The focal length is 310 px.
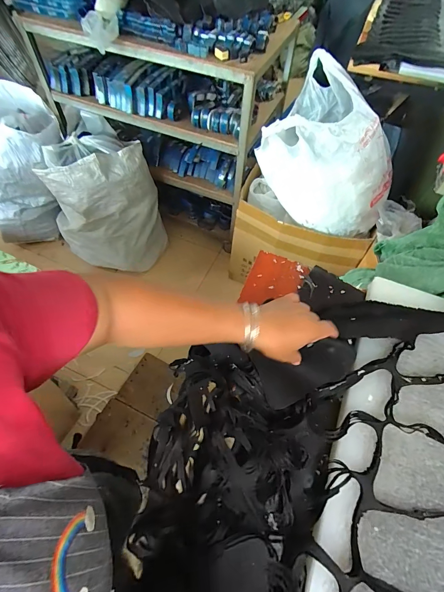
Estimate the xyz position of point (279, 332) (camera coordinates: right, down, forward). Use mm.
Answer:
(77, 48, 412)

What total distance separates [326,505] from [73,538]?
0.316 metres

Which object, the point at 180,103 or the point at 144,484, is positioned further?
the point at 180,103

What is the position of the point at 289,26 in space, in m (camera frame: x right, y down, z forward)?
(0.296, -1.187, 1.364)

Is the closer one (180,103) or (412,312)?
(412,312)

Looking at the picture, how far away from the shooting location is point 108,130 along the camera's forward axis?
1515 mm

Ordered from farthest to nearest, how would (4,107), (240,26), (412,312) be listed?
1. (4,107)
2. (240,26)
3. (412,312)

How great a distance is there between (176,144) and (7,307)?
5.059ft

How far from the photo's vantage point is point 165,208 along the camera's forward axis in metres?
1.862

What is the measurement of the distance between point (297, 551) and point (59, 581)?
0.288 m

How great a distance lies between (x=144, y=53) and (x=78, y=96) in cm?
40.1

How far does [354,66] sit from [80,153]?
3.915 ft

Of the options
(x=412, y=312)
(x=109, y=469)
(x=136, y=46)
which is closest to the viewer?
(x=412, y=312)

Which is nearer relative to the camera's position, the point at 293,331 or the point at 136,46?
the point at 293,331

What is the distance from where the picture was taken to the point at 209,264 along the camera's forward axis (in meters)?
1.938

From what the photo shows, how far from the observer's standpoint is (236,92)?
4.623 feet

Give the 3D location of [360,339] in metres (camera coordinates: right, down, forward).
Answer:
(0.234, 0.073, 0.522)

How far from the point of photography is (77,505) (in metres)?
0.248

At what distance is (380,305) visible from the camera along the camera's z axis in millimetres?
553

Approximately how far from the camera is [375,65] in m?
1.152

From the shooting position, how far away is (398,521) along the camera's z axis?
0.396 m

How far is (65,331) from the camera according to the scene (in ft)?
1.010

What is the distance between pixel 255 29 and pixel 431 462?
60.44 inches
